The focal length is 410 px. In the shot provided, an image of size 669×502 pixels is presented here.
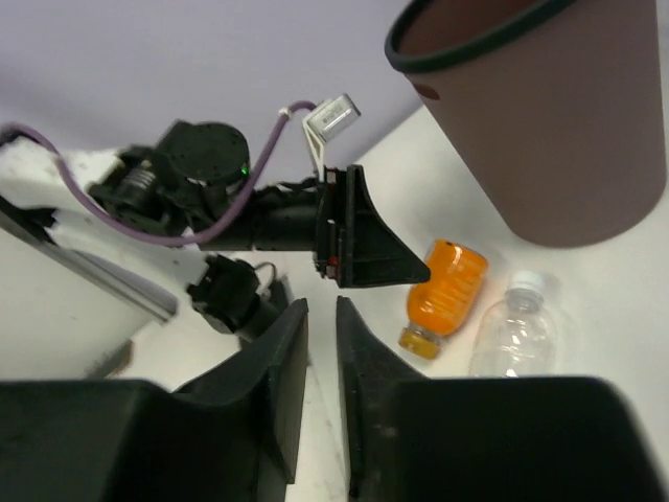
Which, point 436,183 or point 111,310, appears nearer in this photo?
point 436,183

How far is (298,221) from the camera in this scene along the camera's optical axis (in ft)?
1.137

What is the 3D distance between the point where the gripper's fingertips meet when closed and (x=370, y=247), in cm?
20.3

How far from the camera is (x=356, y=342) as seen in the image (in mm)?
99

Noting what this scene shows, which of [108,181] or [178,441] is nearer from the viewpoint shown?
[178,441]

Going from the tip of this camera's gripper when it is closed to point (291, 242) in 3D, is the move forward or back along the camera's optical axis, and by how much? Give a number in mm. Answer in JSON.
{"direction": "forward", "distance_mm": 206}

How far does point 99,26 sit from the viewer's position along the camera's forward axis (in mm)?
601

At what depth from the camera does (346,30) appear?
693 mm

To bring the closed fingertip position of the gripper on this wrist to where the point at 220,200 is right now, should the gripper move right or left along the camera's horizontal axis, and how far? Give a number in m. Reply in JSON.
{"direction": "left", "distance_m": 0.081}

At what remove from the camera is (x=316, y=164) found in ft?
1.158

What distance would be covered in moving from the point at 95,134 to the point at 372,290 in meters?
0.525

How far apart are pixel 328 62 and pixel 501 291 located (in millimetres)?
501

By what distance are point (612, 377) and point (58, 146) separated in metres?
0.807

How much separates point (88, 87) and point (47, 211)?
267 millimetres

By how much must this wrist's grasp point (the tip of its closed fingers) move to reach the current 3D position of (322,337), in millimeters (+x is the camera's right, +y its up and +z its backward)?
(-13, -92, -402)

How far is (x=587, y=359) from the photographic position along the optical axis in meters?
0.341

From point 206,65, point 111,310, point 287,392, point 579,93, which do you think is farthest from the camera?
point 111,310

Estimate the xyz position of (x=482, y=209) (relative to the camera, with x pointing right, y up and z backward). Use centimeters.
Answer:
(18.4, 5.6, -51.9)

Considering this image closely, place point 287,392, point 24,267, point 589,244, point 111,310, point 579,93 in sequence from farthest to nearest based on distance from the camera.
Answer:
point 111,310 → point 24,267 → point 589,244 → point 579,93 → point 287,392

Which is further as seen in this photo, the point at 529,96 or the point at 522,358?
the point at 522,358

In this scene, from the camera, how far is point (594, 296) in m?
0.369

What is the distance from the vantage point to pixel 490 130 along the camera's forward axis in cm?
31.9

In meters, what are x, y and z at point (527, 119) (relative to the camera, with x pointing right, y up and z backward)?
(0.139, 0.098, -0.299)

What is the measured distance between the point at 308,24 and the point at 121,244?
459 mm

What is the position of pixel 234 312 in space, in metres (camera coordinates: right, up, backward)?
(-0.128, -0.073, -0.518)

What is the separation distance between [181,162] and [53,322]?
0.715m

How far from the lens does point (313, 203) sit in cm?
34.8
